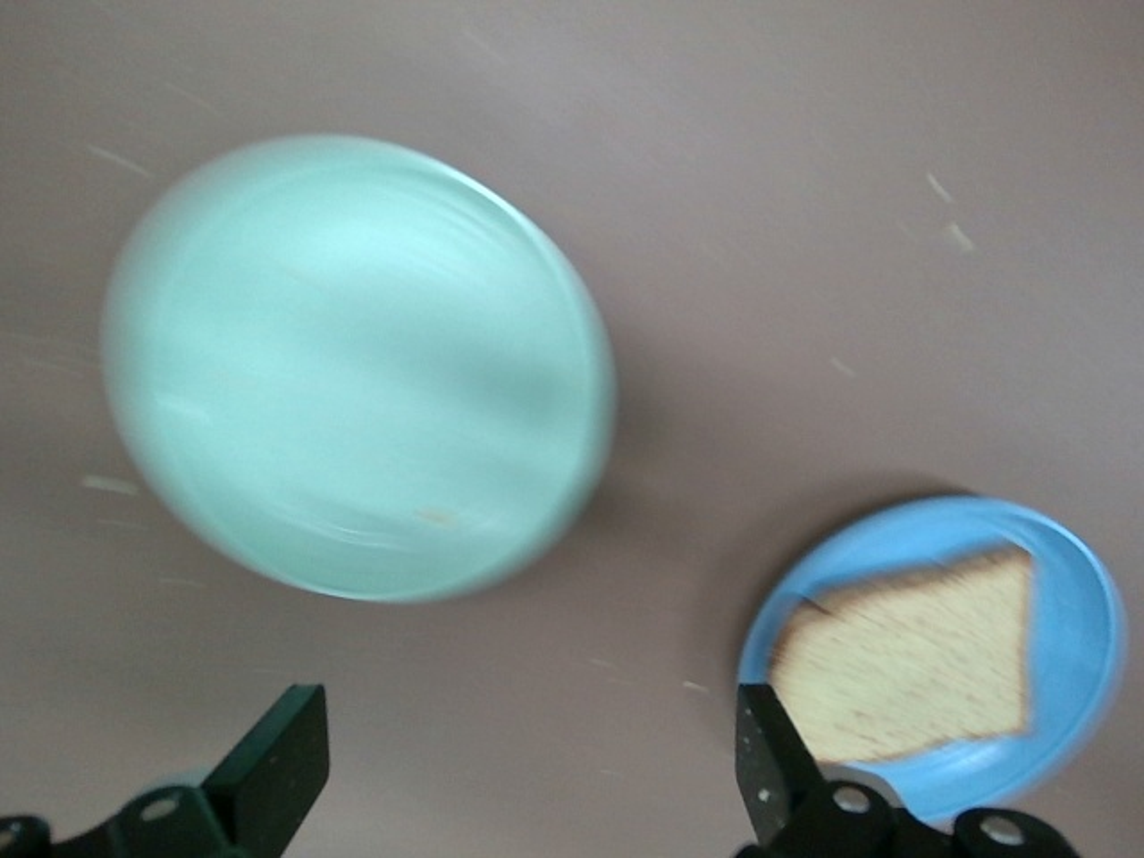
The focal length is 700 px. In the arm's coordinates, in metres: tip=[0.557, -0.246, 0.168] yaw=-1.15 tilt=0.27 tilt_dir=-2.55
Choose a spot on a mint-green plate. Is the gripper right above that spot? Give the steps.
Mint-green plate: pixel (360, 361)
Where the gripper would land: (536, 444)
Error right in the image ≈ -0.077 m
Error up in the image ≈ 0.042 m
Image right, in the arm's axes = (cos(yaw), sin(yaw)) = (cos(-1.15), sin(-1.15)) = (0.408, -0.913)
Image up, in the arm's axes = (-sin(yaw), cos(yaw)) = (0.913, 0.408)
Move = error right · image right + error up · image up = -0.077 · (0.408, -0.913) + 0.042 · (0.913, 0.408) = (0.007, 0.087) m
New position = tip + move = (0.557, -0.246) + (0.007, 0.087) = (0.564, -0.159) m
Distance to move = √(0.007² + 0.087²) = 0.087 m
Lined up (within 0.02 m)? 0.087 ≥ 0.02, so no
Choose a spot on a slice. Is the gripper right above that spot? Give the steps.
Slice: pixel (896, 665)
Where the gripper would land: (536, 444)
Error right in the image ≈ 0.179 m
Error up in the image ≈ -0.122 m
Image right, in the arm's axes = (cos(yaw), sin(yaw)) = (cos(-1.15), sin(-1.15)) = (0.408, -0.913)
Image up, in the arm's axes = (-sin(yaw), cos(yaw)) = (0.913, 0.408)
Move = error right · image right + error up · image up = 0.179 · (0.408, -0.913) + (-0.122) · (0.913, 0.408) = (-0.038, -0.213) m
New position = tip + move = (0.557, -0.246) + (-0.038, -0.213) = (0.519, -0.459) m
Distance to move = √((-0.038)² + (-0.213)²) = 0.216 m
Lined up (within 0.02 m)? 0.216 ≥ 0.02, so no
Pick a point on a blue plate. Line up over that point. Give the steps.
Blue plate: pixel (1078, 635)
Where the gripper would land: (536, 444)
Error right in the image ≈ 0.282 m
Error up in the image ≈ -0.116 m
Image right, in the arm's axes = (cos(yaw), sin(yaw)) = (cos(-1.15), sin(-1.15)) = (0.408, -0.913)
Image up, in the arm's axes = (-sin(yaw), cos(yaw)) = (0.913, 0.408)
Move = error right · image right + error up · image up = 0.282 · (0.408, -0.913) + (-0.116) · (0.913, 0.408) = (0.009, -0.305) m
New position = tip + move = (0.557, -0.246) + (0.009, -0.305) = (0.566, -0.551) m
Distance to move = √(0.009² + (-0.305)²) = 0.305 m
Lined up already (within 0.02 m)? 0.305 ≥ 0.02, so no
